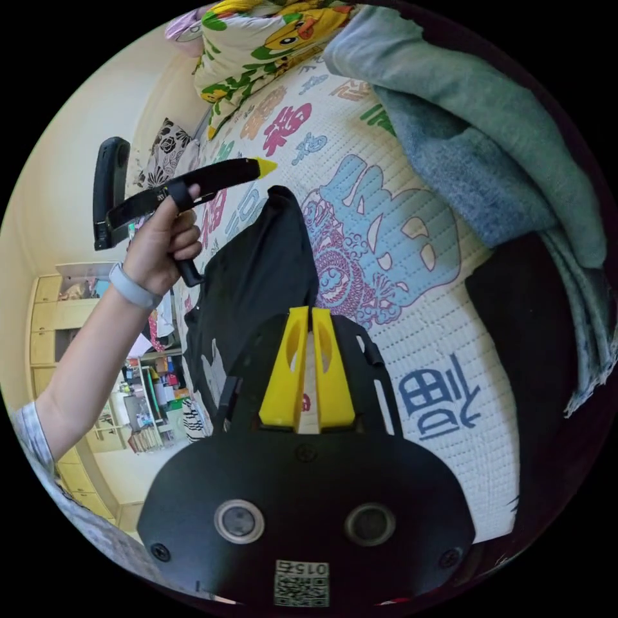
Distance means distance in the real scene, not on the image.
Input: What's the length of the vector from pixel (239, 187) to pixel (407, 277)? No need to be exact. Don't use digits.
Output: Twelve inches.
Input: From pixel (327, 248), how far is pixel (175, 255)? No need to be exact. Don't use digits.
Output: Seven inches.
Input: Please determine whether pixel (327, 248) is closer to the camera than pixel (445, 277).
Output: No.
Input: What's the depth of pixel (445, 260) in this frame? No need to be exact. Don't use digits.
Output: Three inches.
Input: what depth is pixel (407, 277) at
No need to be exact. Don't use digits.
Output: Four inches.
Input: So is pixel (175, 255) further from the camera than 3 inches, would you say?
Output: Yes.
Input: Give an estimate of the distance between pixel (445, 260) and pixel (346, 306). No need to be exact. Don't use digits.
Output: Three inches.
